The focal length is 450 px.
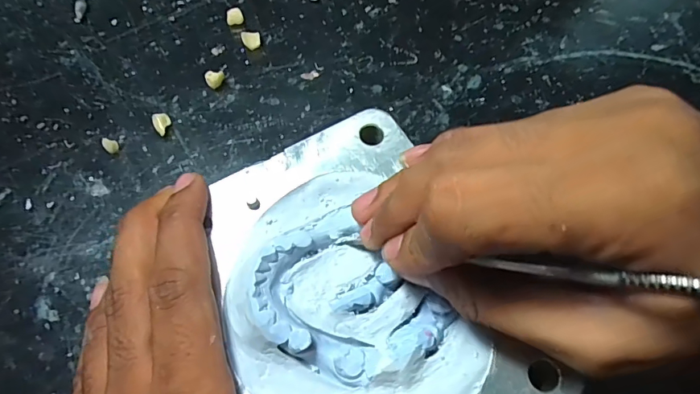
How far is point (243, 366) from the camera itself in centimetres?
15.9

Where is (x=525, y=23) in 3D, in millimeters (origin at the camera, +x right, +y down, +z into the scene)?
(108, -106, 276)

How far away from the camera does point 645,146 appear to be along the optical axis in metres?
0.10

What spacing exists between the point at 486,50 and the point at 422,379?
0.642ft

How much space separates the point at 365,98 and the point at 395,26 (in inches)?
2.29

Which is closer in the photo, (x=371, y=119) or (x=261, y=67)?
(x=371, y=119)

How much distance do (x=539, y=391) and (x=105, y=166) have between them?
0.720 feet

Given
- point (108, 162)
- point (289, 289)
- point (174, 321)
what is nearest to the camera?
point (174, 321)

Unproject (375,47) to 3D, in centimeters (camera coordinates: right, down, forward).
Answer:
(1.5, -8.9, 26.8)

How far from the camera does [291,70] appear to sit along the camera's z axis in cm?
26.0

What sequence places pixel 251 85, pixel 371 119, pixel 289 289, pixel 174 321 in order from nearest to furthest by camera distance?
1. pixel 174 321
2. pixel 289 289
3. pixel 371 119
4. pixel 251 85

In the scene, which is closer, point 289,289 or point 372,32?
point 289,289

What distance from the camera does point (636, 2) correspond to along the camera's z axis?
284mm

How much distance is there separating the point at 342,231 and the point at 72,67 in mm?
193

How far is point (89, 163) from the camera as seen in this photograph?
0.754 feet

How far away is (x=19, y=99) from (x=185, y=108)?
90 mm

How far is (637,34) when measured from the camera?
272 millimetres

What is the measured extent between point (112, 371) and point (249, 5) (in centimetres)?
21.9

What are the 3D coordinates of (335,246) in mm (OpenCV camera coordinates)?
(-6, 20, 182)

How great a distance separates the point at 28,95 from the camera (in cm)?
24.7

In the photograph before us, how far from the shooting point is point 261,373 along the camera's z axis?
15.9cm

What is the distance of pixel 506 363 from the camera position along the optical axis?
158mm

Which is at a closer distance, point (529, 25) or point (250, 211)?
point (250, 211)
